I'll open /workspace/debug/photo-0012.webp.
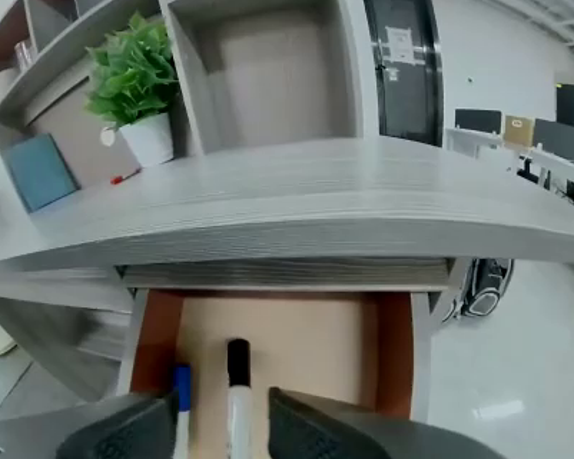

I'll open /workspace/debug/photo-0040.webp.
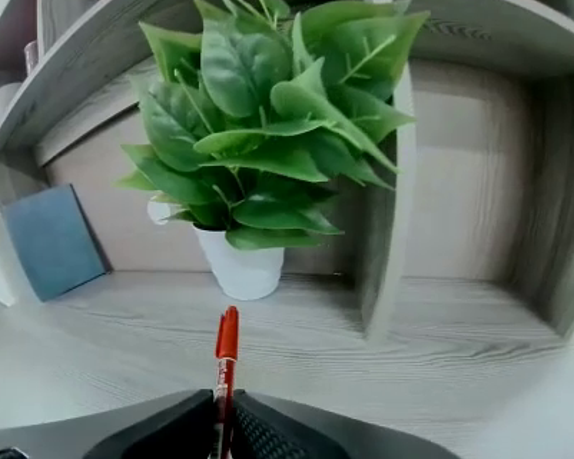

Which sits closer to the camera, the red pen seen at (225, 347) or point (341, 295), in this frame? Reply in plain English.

The red pen seen at (225, 347), I think.

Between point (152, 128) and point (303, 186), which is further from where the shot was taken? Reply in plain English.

It would be point (303, 186).

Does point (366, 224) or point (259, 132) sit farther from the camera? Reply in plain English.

Point (366, 224) is the farther one.

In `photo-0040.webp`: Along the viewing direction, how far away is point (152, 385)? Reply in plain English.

It's 11.9 centimeters away.

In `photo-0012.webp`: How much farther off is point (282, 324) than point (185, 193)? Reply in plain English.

Roughly 6.5 centimeters.

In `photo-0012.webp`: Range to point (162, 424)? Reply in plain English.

Somewhere near 5.6 centimeters.

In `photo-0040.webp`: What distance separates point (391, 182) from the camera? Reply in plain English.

About 14.4 centimeters.

